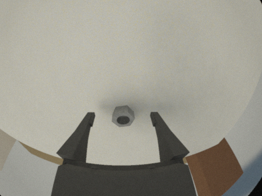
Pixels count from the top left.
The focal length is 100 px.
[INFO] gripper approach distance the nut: 1.3 cm
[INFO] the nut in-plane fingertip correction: 0.3 cm right, 2.4 cm down
